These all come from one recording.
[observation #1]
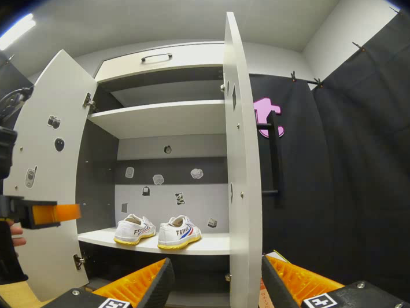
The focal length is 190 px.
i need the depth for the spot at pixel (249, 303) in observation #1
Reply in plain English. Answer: 0.144 metres, roughly.
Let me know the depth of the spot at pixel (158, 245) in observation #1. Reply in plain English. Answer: Approximately 0.394 metres.
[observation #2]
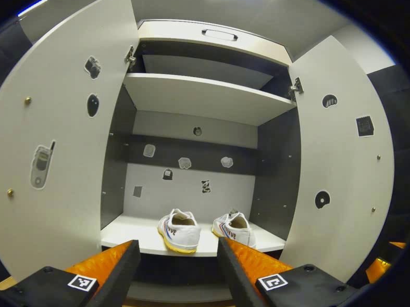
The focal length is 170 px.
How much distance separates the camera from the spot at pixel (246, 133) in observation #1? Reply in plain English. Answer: That's 0.207 metres.
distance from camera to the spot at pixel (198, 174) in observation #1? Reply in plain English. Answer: Approximately 0.757 metres.
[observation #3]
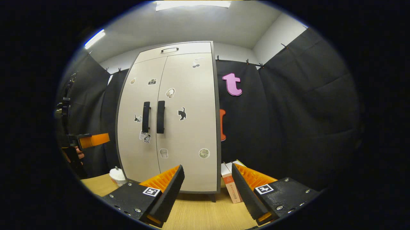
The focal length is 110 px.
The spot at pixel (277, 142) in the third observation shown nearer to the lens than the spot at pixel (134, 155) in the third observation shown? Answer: No
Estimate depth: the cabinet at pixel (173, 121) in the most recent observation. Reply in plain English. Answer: Its depth is about 0.410 metres.
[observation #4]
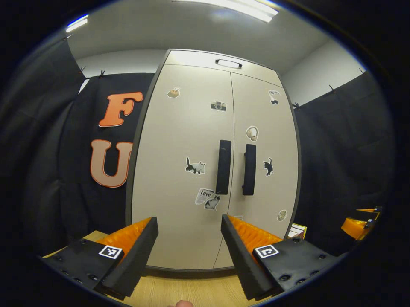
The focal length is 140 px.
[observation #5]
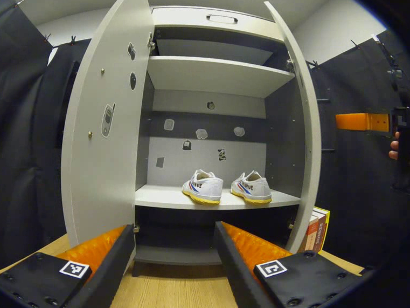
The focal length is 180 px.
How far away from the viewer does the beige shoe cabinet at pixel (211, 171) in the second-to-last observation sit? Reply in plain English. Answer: 0.329 metres.
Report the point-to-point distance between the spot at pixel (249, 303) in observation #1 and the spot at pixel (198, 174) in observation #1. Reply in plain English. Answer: Close to 0.626 metres.
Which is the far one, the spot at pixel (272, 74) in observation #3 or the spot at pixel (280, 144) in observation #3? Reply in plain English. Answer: It's the spot at pixel (272, 74) in observation #3.
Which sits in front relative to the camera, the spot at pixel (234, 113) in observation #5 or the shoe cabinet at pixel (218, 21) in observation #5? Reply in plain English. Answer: The shoe cabinet at pixel (218, 21) in observation #5.
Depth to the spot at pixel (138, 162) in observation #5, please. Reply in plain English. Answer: 0.495 metres or so.
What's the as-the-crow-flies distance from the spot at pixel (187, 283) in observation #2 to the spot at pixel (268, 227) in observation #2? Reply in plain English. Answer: Looks like 0.317 metres.
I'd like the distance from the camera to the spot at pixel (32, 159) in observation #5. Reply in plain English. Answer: The camera is 0.521 metres from the spot at pixel (32, 159) in observation #5.
